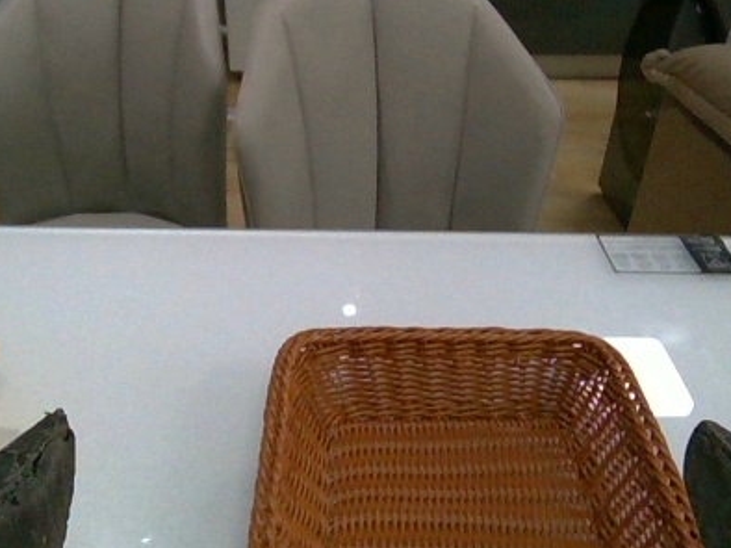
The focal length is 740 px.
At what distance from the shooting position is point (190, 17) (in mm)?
1066

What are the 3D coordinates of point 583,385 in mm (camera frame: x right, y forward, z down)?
(163, 563, 84)

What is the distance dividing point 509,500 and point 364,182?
624 millimetres

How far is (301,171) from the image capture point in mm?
1024

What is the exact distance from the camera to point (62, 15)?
1088 millimetres

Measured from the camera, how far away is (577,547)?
1.563ft

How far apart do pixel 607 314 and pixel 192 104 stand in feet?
2.251

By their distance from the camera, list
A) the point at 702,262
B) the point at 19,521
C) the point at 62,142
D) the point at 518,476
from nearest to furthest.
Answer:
the point at 19,521 < the point at 518,476 < the point at 702,262 < the point at 62,142

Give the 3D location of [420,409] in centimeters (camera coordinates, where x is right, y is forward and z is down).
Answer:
(4.1, 56.2, 10.2)

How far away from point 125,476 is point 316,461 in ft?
0.446

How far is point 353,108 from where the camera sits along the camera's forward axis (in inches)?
40.23

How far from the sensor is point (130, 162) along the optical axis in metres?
1.170

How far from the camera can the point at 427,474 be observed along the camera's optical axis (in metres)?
0.517

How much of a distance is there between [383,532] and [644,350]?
1.007 ft

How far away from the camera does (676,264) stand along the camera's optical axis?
0.832 m

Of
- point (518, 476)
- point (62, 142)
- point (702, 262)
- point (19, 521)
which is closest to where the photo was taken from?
point (19, 521)

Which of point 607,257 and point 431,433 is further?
point 607,257

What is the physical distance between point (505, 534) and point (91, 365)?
0.358m

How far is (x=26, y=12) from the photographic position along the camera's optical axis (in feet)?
3.560

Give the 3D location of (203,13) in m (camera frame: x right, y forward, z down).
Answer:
(-0.238, 1.070, -0.381)

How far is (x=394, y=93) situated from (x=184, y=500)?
2.246 feet

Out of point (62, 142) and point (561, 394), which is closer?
point (561, 394)

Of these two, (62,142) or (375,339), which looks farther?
(62,142)
